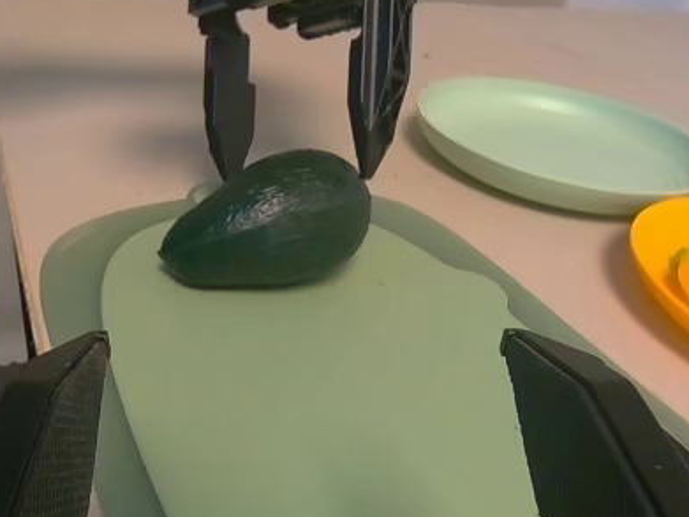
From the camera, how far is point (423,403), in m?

That's 0.264 meters.

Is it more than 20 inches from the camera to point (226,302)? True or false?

False.

